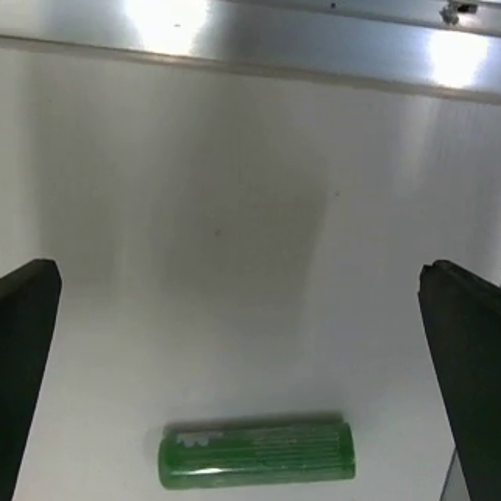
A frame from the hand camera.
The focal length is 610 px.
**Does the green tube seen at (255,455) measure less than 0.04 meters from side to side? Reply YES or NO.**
YES

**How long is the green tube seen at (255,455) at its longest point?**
0.069 meters end to end.

